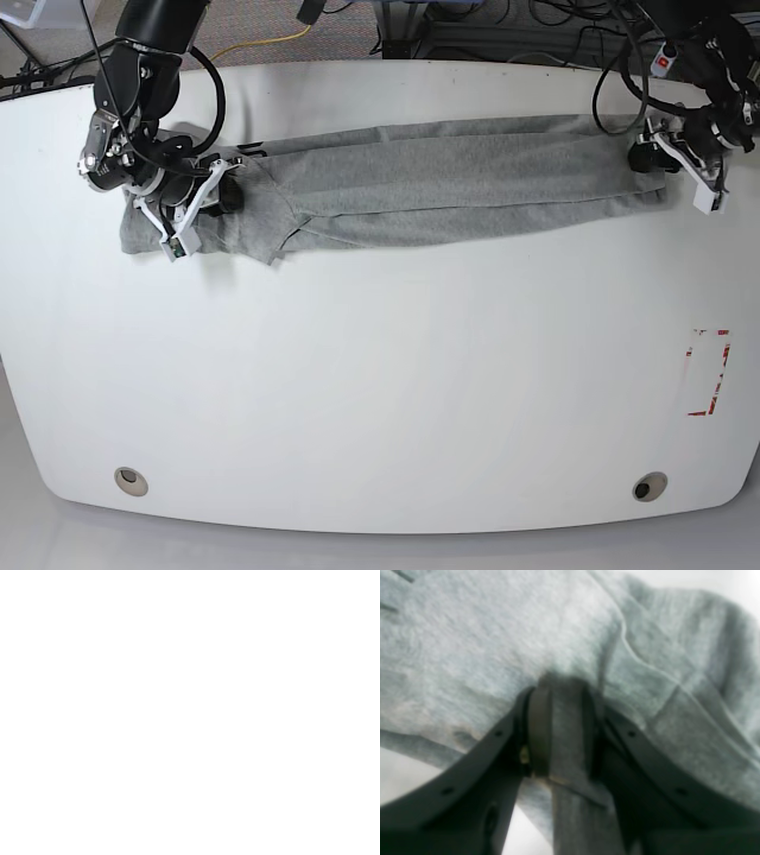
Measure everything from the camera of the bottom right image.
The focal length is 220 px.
(1) How far does the camera sit from the spot at (x=623, y=624)?
Solution: I'd estimate 106 mm.
(2) What depth would a depth sensor at the camera report for the spot at (x=615, y=644)?
Solution: Depth: 107 mm.
(3) How far does the camera sit from the spot at (x=544, y=678)?
Solution: 115 mm from the camera.
(4) Depth reading at the spot at (x=475, y=661)?
Solution: Depth: 119 mm.
(5) At what distance from the camera does the spot at (x=585, y=677) appear?
Solution: 111 mm, roughly.
(6) Tell me how far into the scene the spot at (x=647, y=660) sits, measured from the camera.
Solution: Maybe 107 mm.
